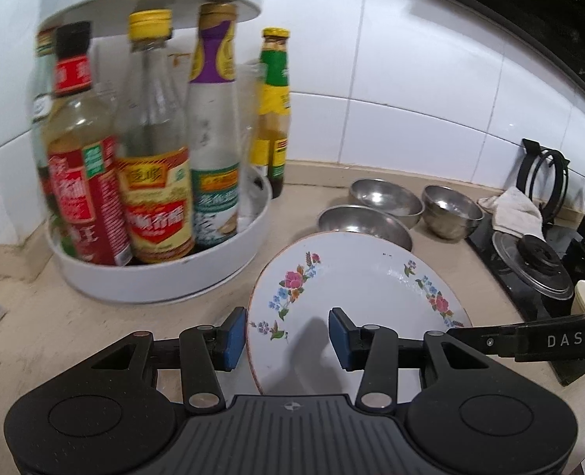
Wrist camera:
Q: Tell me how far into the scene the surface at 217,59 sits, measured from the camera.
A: 206 mm
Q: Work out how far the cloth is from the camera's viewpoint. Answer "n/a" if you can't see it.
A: 510 mm
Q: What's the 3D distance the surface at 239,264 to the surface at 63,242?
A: 206 mm
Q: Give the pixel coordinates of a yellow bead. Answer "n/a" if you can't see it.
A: n/a
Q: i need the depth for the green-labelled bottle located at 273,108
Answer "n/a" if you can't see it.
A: 384 mm
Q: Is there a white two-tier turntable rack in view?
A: Yes
